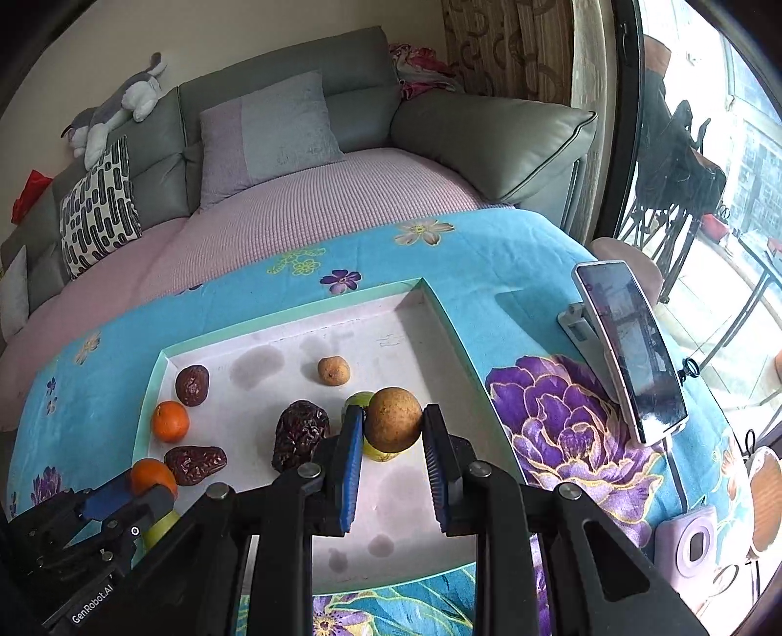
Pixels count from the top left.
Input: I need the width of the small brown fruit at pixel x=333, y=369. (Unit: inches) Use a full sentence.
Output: A grasp on the small brown fruit at pixel x=333, y=369 requires a jaw opening of about 1 inch.
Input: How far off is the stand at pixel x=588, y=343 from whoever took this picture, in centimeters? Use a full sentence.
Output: The camera is separated from the stand at pixel x=588, y=343 by 23 centimeters.
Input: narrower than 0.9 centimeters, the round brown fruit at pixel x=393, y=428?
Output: no
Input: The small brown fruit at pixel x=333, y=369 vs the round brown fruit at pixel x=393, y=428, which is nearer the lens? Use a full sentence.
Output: In the depth comparison of the small brown fruit at pixel x=333, y=369 and the round brown fruit at pixel x=393, y=428, the closer one is the round brown fruit.
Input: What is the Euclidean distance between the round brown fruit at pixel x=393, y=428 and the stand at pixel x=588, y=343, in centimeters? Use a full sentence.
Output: The straight-line distance between the round brown fruit at pixel x=393, y=428 and the stand at pixel x=588, y=343 is 22 centimeters.
